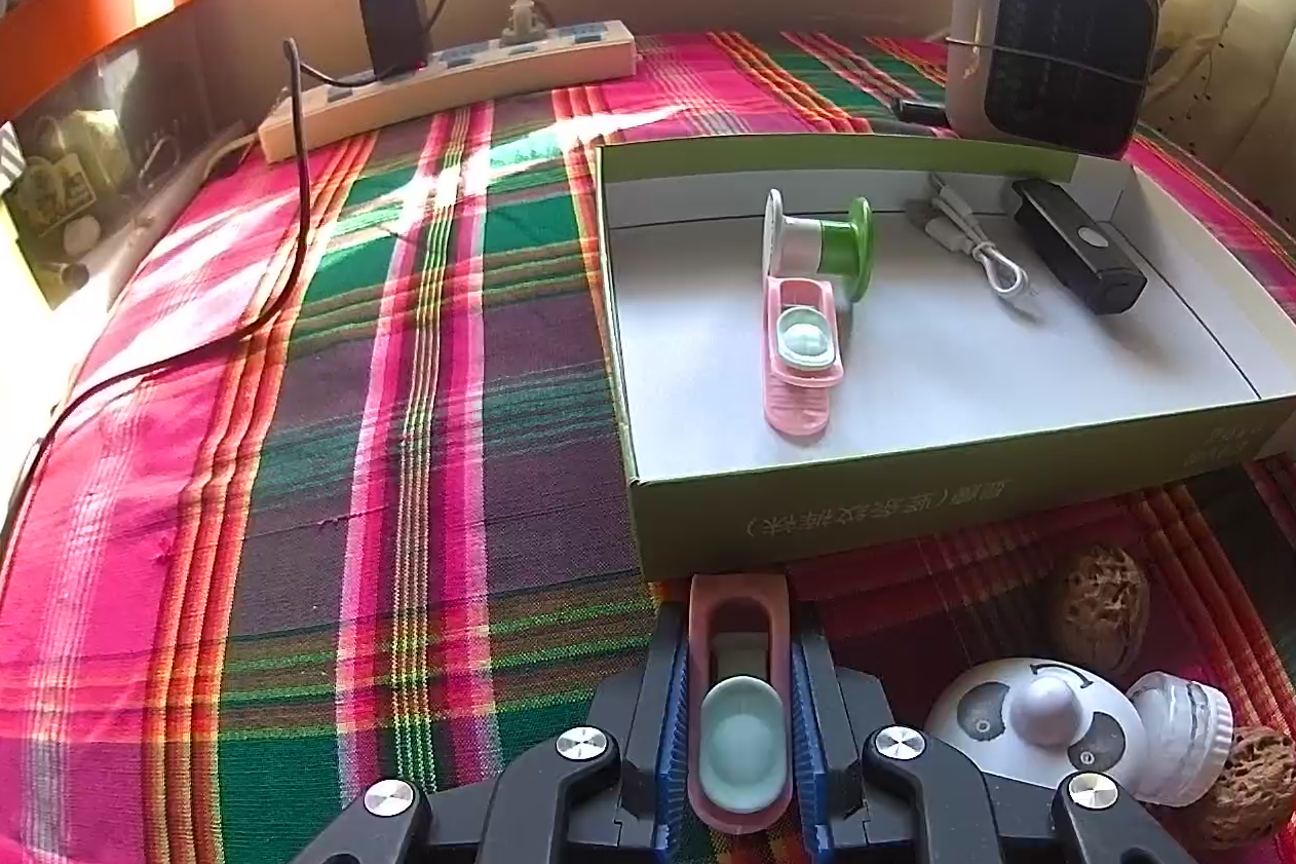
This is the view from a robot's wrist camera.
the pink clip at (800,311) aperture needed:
1.8 centimetres
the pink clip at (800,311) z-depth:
15.7 centimetres
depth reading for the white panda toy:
9.6 centimetres
